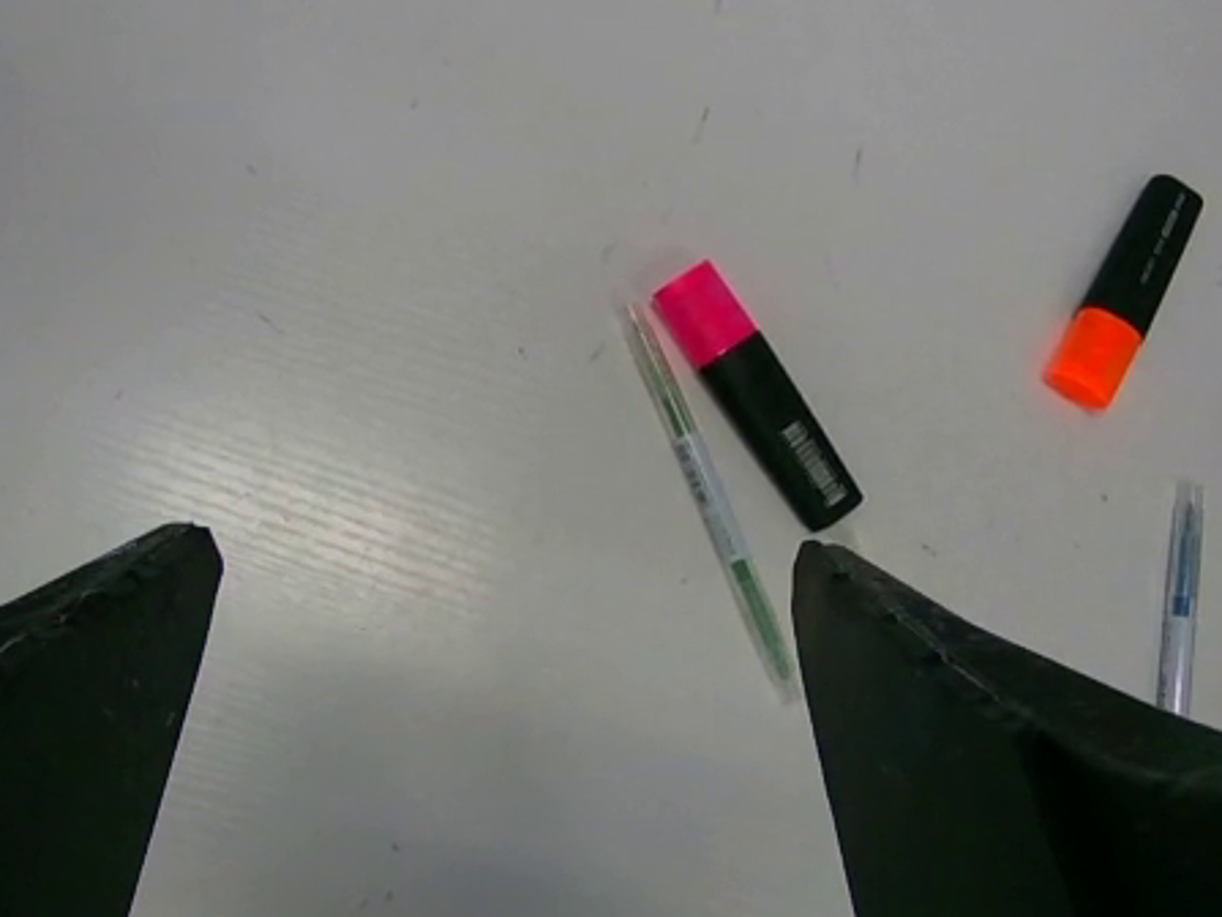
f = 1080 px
- I'm wondering whether the orange highlighter located at (1100, 345) is less wide than 5 centimetres. Reply YES or NO.
- YES
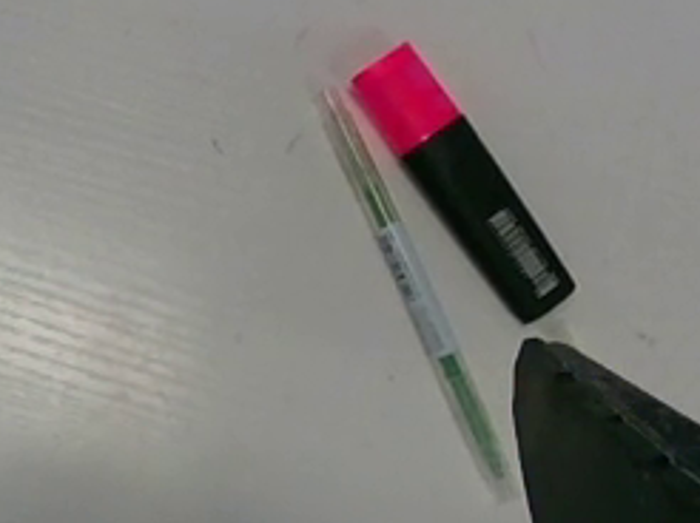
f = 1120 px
- I'm wondering whether the pink highlighter located at (411, 109) is less wide than 4 centimetres. Reply YES or NO.
- YES
